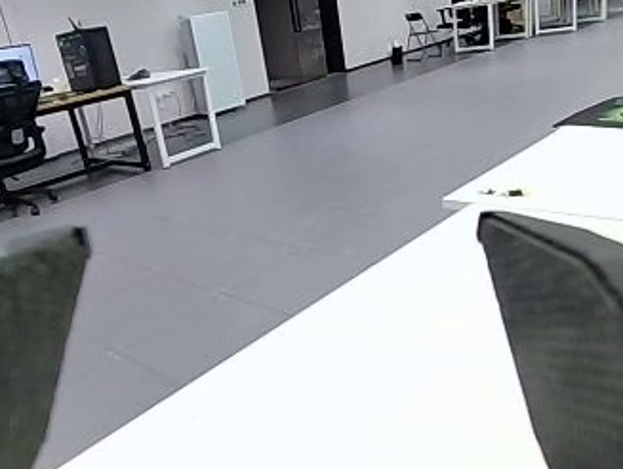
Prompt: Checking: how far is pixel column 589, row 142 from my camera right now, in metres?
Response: 0.933

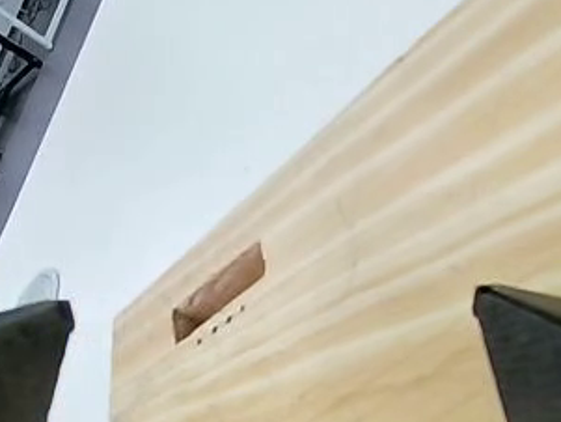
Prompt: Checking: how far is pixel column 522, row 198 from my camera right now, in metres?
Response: 0.122

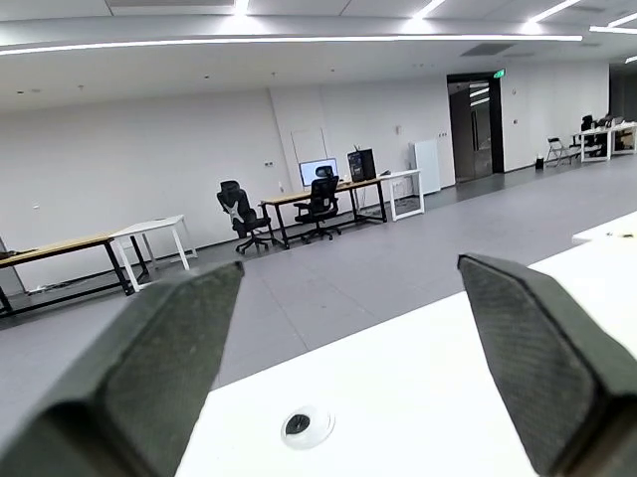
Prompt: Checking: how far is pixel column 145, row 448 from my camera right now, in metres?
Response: 0.056

